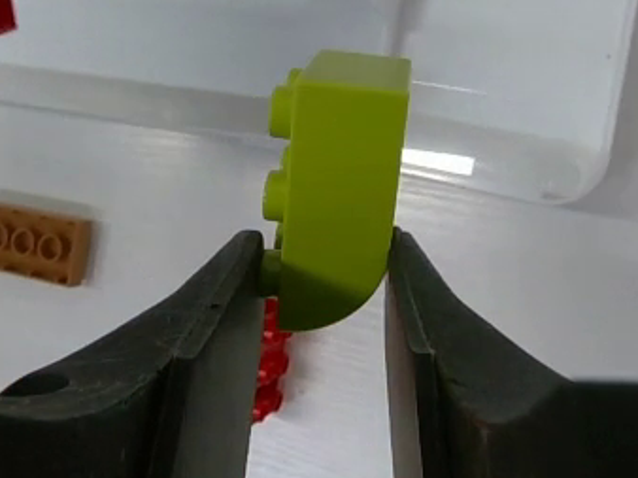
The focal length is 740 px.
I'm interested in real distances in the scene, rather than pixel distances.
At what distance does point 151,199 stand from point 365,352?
0.400 feet

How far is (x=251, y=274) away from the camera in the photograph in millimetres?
129

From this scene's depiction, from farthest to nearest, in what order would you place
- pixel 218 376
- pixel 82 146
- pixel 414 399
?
pixel 82 146 → pixel 218 376 → pixel 414 399

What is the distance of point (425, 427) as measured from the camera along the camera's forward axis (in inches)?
2.25

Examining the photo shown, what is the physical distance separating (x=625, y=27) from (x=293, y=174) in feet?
0.669

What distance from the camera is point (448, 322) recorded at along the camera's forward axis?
9.7 cm

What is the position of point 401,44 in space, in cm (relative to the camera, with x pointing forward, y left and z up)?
(30.5, -3.5, 8.2)

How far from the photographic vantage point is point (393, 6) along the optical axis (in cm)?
30.4

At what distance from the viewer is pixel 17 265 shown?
0.369 m

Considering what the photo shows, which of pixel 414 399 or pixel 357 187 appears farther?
pixel 357 187

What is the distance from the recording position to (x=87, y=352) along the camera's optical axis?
89 millimetres

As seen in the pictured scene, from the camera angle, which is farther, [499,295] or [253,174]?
[253,174]

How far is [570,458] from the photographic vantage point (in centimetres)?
3.3

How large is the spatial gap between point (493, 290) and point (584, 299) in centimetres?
3.5

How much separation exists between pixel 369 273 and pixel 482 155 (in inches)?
7.02

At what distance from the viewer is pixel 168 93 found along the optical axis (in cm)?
34.2

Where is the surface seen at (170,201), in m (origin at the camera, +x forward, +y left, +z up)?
(0.347, 0.068, 0.018)

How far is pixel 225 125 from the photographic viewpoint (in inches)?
13.09

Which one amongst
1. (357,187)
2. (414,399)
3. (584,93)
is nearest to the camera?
(414,399)

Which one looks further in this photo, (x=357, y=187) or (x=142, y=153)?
(x=142, y=153)

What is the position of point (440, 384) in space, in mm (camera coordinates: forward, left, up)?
(77, -12, -15)

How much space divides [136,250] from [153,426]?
0.961 feet

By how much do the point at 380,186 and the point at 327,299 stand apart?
0.078 feet
